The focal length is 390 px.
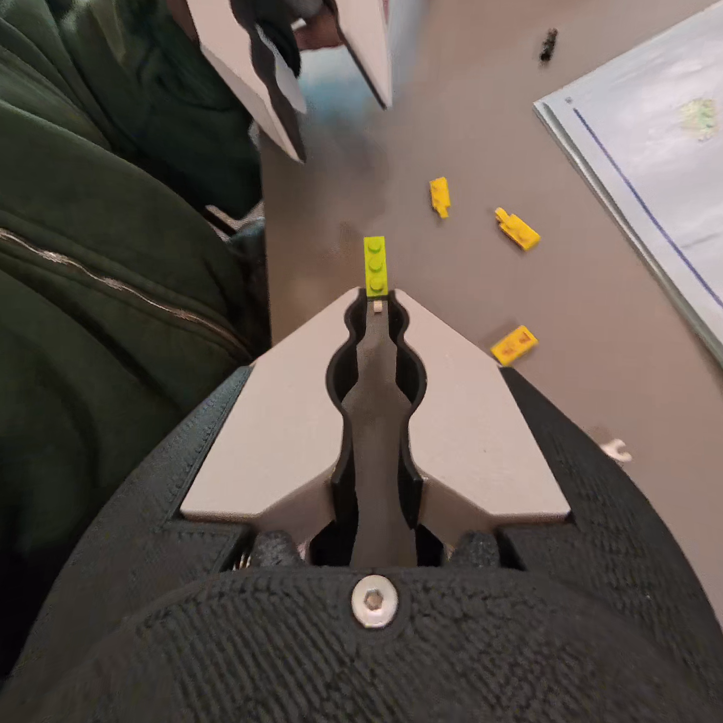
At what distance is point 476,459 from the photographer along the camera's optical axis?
7.4 centimetres

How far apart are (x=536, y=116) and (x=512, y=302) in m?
0.098

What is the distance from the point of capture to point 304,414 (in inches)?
3.35

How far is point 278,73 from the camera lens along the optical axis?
0.178 metres

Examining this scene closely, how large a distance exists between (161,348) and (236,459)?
16.9cm

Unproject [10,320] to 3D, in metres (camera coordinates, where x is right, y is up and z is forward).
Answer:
(-0.151, 0.019, 0.177)

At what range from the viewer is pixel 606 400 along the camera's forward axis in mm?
135

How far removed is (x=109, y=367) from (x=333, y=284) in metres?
0.118

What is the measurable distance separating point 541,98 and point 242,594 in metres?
0.226

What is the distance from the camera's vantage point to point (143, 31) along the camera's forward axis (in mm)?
233

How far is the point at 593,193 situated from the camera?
0.155 meters

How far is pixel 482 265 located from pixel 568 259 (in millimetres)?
34

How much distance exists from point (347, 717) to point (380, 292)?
0.376ft

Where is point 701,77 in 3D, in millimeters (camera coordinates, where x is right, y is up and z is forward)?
(140, 117, 144)

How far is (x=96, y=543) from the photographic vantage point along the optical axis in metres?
0.065

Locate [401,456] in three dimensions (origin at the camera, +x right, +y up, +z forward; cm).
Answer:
(0.8, -1.7, 7.6)

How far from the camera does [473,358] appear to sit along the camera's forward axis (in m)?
0.098

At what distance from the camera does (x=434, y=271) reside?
0.588 ft
